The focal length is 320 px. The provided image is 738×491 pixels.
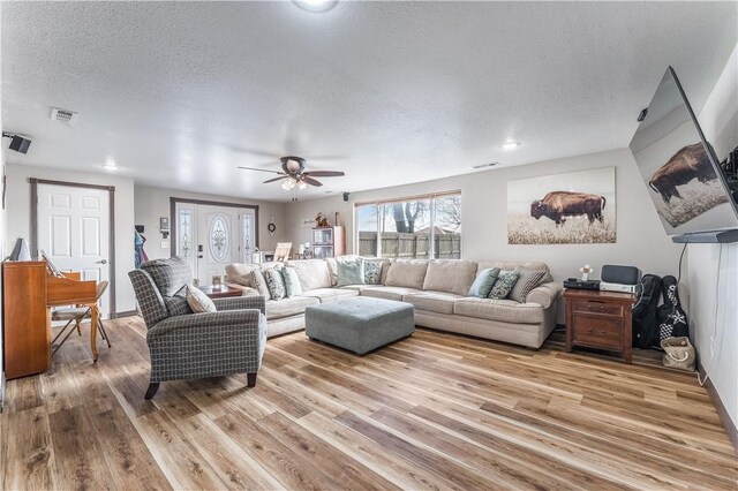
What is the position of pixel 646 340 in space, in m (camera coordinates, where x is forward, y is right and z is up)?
(3.23, 2.84, -0.97)

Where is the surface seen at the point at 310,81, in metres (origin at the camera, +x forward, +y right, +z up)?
(2.08, -0.38, 1.09)

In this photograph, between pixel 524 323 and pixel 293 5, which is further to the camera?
pixel 524 323

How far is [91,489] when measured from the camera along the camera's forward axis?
1.46m

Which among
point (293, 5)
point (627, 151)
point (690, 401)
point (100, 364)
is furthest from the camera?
point (627, 151)

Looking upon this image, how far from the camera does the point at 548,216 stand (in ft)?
13.5

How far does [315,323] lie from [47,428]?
2.17 meters

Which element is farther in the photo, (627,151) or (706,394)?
(627,151)

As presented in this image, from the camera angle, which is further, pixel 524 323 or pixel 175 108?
pixel 524 323

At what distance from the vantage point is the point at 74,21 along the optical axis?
1497 millimetres

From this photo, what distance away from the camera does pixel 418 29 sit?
158cm

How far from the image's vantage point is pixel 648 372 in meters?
2.71

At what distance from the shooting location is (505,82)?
2.11 meters

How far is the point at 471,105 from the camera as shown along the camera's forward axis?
2465mm

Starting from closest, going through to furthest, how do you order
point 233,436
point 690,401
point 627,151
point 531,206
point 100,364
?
1. point 233,436
2. point 690,401
3. point 100,364
4. point 627,151
5. point 531,206

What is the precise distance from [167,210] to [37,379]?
4.08 m

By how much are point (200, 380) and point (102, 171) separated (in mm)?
3816

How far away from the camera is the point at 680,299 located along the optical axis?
324cm

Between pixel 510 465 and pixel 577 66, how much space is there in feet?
7.56

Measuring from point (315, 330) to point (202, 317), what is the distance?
57.4 inches

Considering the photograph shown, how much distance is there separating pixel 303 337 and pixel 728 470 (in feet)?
11.4

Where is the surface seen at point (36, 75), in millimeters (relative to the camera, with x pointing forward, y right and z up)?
(1958, -2065, 1056)

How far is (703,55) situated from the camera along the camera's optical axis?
183 centimetres
